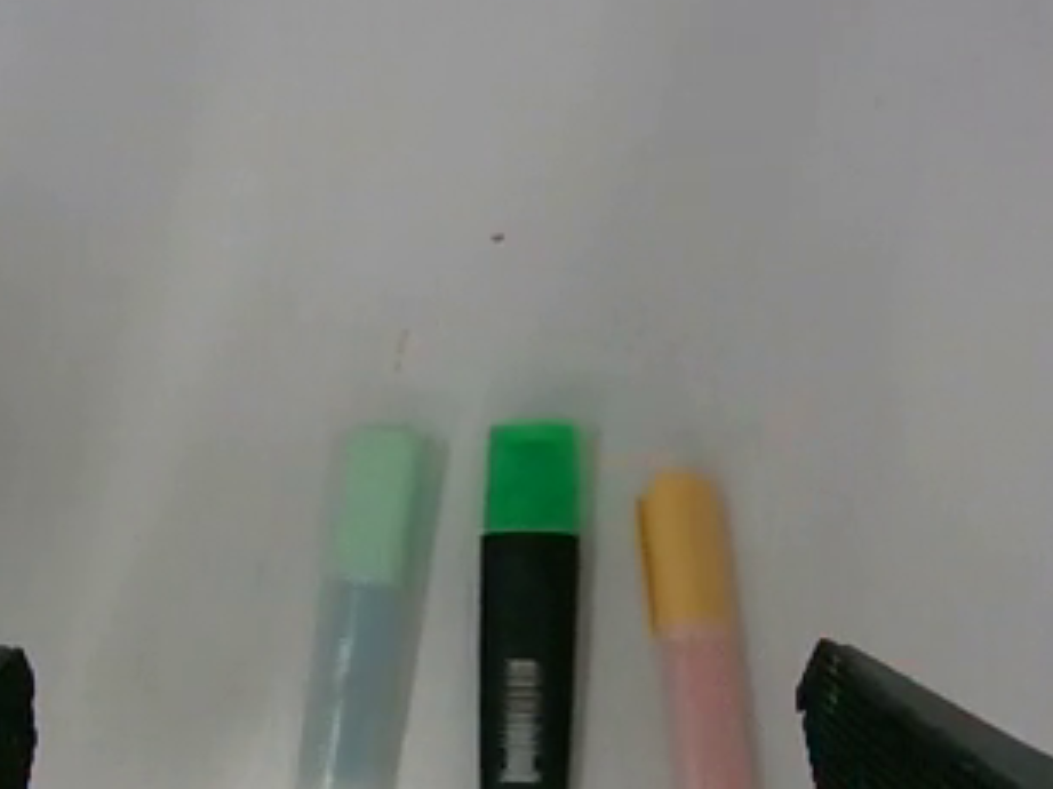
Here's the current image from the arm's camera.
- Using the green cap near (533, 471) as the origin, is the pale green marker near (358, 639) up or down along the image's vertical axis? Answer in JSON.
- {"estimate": "down"}
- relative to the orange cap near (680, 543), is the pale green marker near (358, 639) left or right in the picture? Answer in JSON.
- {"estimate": "left"}
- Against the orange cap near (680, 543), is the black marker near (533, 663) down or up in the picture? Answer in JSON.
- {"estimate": "down"}
